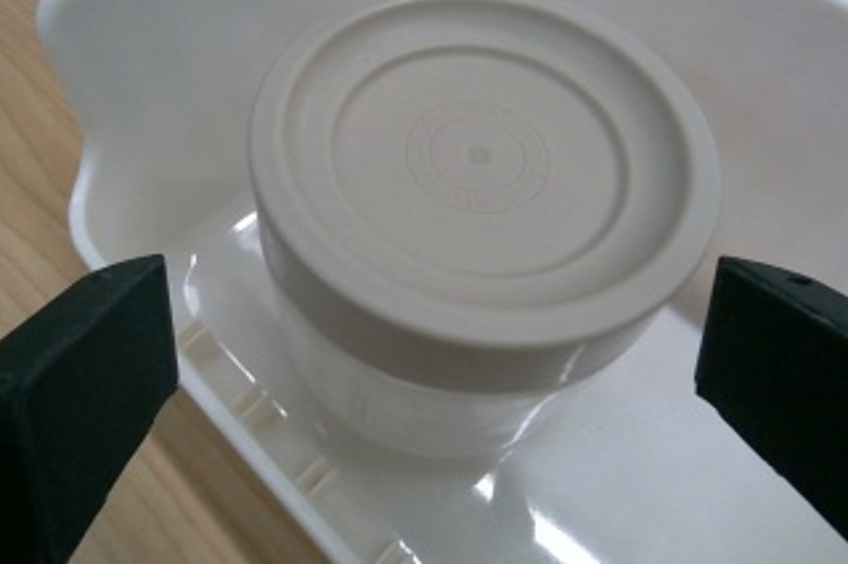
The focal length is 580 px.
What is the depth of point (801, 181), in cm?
14.2
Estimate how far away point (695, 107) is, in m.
0.102
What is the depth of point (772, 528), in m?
0.149
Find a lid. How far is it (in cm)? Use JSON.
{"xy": [488, 176], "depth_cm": 10.0}
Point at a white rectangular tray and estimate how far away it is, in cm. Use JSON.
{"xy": [634, 485], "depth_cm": 15.2}
